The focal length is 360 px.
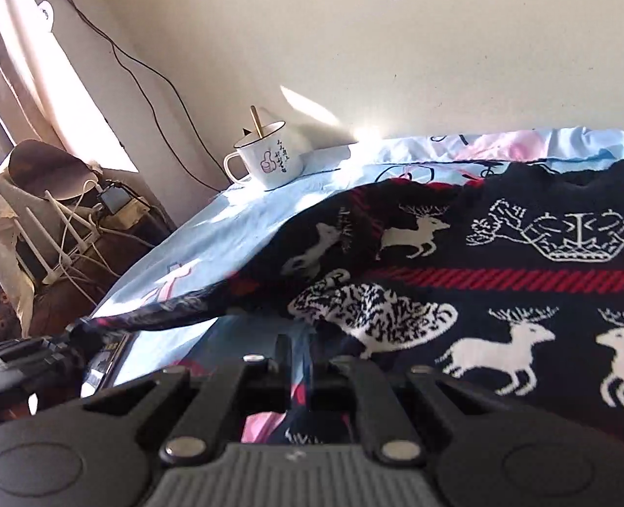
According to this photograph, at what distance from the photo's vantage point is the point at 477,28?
30.6 cm

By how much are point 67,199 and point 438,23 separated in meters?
0.760

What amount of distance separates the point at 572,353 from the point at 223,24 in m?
0.609

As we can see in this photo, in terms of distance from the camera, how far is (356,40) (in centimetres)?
40.5

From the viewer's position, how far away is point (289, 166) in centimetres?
54.3

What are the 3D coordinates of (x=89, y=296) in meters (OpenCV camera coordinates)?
(-0.450, 0.087, 0.639)

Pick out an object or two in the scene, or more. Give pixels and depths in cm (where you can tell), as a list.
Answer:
- phone (106, 363)
- power strip (82, 246): 66.1 cm
- stretched sleeve (184, 309)
- dark blue knit sweater (522, 275)

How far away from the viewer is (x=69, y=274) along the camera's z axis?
2.074 ft

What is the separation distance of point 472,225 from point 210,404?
0.230m

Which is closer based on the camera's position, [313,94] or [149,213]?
[313,94]

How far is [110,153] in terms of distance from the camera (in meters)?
0.713

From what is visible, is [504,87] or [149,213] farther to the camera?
[149,213]

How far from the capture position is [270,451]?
0.055 metres

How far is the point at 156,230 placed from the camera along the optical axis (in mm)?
719

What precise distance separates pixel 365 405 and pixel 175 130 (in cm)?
78.0

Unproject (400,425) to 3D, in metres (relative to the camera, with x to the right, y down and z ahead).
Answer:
(0.017, 0.033, 0.063)

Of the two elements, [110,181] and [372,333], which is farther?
[110,181]

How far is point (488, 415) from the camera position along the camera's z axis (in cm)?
6.2
